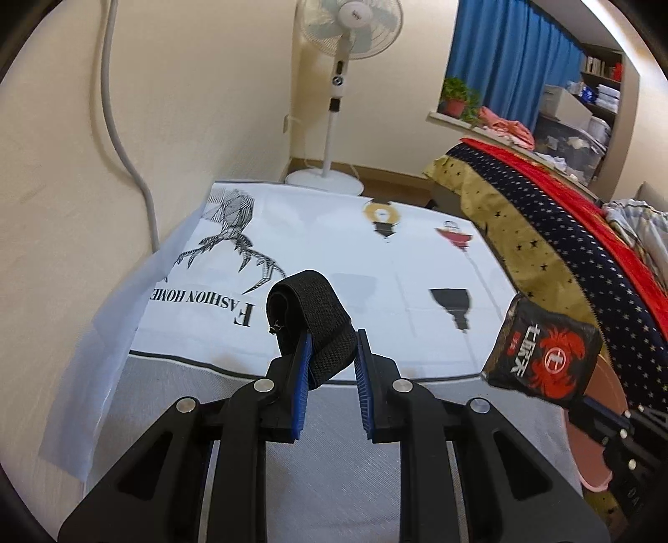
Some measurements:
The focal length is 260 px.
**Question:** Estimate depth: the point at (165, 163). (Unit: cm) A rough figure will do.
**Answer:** about 23 centimetres

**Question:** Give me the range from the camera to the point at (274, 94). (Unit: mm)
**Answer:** about 692 millimetres

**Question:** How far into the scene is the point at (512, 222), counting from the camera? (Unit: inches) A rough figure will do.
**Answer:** about 22 inches

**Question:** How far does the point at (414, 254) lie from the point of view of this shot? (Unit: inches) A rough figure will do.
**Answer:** about 14 inches

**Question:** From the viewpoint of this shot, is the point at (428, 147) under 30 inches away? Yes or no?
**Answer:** no

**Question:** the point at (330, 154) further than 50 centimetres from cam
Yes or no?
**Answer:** yes

